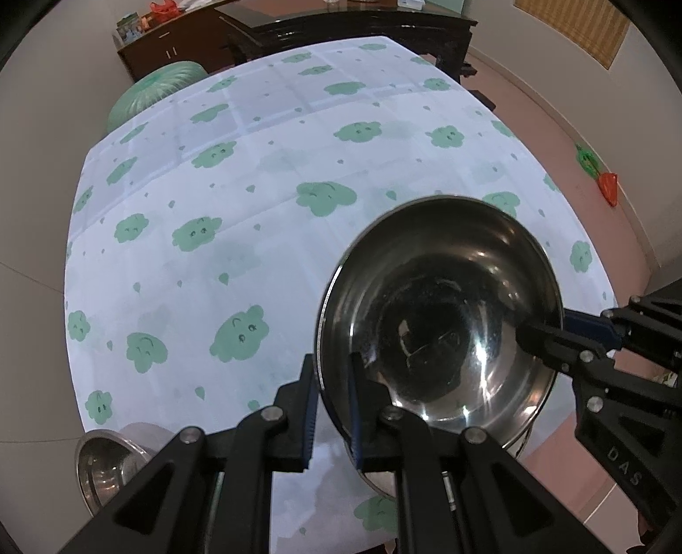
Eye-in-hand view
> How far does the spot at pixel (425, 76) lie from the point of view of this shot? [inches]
15.6 in
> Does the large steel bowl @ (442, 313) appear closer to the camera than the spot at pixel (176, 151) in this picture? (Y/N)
Y
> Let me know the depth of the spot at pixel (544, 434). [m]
0.198 m
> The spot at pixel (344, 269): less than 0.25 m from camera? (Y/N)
Y
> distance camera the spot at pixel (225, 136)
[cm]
33.5 cm
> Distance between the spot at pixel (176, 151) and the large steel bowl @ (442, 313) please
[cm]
42.7 cm
